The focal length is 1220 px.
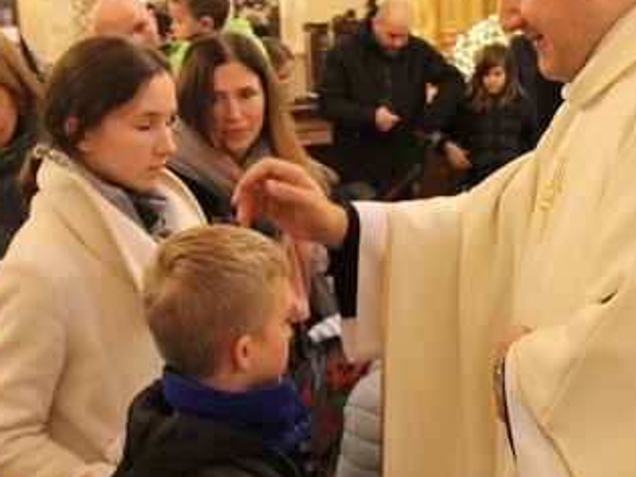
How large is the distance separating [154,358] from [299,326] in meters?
0.66

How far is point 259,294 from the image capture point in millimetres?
1623

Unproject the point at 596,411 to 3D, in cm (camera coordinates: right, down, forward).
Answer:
(37, 23, 158)

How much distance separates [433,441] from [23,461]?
2.15 ft

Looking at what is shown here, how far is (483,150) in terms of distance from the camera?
6.23m

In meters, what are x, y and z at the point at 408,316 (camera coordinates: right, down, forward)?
(0.15, 0.13, 2.00)

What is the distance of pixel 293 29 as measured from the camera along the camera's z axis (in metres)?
17.1

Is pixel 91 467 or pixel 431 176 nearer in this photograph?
pixel 91 467

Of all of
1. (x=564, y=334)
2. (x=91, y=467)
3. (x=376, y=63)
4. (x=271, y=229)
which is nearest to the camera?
(x=564, y=334)

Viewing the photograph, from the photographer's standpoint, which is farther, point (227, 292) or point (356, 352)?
point (356, 352)

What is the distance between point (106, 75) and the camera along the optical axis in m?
2.01

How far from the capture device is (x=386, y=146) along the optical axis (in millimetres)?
5753

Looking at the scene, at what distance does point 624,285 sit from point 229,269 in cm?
52

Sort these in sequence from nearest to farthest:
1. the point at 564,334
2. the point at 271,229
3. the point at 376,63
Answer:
the point at 564,334, the point at 271,229, the point at 376,63

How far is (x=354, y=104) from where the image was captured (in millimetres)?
5651

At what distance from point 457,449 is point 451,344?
175 millimetres

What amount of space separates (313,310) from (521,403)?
3.58 feet

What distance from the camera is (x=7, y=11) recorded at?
19734 mm

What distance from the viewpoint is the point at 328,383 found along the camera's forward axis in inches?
93.5

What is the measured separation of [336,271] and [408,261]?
4.9 inches

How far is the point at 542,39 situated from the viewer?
1.86 meters

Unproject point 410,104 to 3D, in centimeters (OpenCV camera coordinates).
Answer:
(44, -64, 582)

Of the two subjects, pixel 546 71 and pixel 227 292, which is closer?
pixel 227 292
